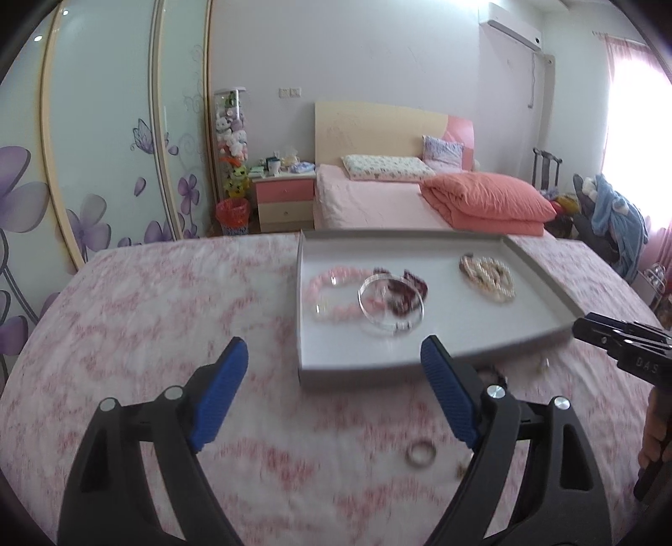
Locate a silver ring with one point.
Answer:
(420, 457)

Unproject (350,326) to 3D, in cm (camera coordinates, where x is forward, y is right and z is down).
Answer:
(23.5, 1.4, 4.9)

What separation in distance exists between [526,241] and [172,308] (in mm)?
604

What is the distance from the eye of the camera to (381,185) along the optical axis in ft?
5.323

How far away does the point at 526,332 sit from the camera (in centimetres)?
22.2

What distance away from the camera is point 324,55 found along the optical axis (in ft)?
4.920

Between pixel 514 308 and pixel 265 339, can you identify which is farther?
pixel 514 308

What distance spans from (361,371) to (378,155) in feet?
6.990

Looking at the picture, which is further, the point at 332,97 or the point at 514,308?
the point at 332,97

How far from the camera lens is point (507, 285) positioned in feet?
0.933

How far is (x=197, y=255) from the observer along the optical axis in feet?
1.104

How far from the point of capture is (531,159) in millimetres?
2149

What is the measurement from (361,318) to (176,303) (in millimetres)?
206

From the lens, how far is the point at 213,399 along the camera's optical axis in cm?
7.1

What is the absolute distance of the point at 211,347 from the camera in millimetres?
208

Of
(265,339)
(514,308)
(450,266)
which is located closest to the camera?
(265,339)

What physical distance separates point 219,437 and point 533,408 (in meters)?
0.183

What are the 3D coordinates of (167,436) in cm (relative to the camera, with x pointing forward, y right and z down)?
(4.8, -4.5, 4.4)
